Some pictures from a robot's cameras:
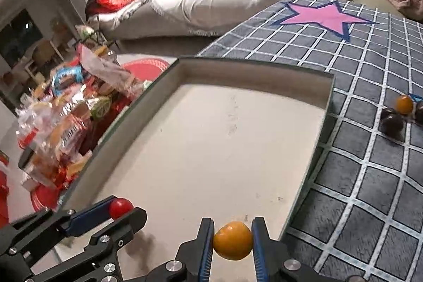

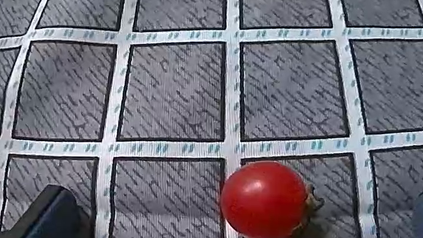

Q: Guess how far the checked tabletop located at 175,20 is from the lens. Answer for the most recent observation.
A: Roughly 148 mm from the viewpoint.
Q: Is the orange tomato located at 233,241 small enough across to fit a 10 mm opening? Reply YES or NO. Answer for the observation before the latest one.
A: NO
